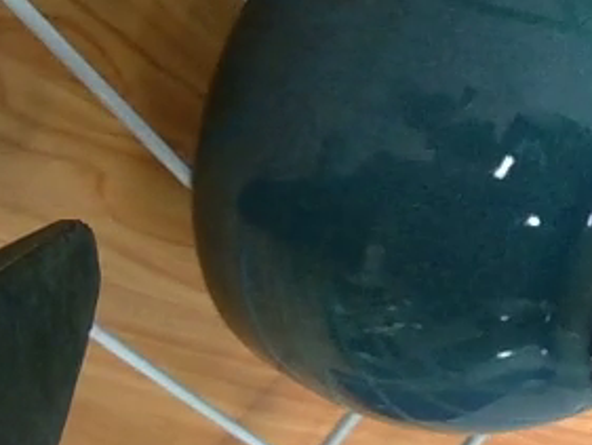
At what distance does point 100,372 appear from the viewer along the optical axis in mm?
207

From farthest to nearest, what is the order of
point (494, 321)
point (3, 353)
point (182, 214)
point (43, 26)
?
point (182, 214)
point (43, 26)
point (494, 321)
point (3, 353)

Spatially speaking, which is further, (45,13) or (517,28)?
(45,13)

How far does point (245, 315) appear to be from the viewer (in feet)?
0.572

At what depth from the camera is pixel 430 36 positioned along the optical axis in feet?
0.464

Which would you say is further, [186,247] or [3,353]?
[186,247]

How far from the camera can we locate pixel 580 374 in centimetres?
14.8

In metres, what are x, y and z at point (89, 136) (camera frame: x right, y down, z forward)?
(-0.039, -0.017, 0.180)

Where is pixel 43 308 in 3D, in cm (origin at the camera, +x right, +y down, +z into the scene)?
(-3.5, 1.2, 13.5)

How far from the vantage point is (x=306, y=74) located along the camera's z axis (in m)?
0.149

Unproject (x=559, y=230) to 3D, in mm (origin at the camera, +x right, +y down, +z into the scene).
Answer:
(40, 1, 136)

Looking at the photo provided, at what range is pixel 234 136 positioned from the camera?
15.9 centimetres

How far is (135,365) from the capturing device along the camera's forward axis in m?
0.213

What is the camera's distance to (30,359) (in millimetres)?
131

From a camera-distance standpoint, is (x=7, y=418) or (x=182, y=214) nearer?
(x=7, y=418)

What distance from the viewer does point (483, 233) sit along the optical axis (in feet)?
0.451

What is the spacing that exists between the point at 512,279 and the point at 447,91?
31mm

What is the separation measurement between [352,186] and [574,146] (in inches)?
1.39

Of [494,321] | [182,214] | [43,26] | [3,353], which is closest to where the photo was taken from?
[3,353]

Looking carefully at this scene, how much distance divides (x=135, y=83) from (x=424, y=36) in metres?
0.066

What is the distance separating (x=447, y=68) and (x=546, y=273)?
0.035m

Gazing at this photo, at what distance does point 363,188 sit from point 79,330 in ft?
0.164

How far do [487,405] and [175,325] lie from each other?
85 mm
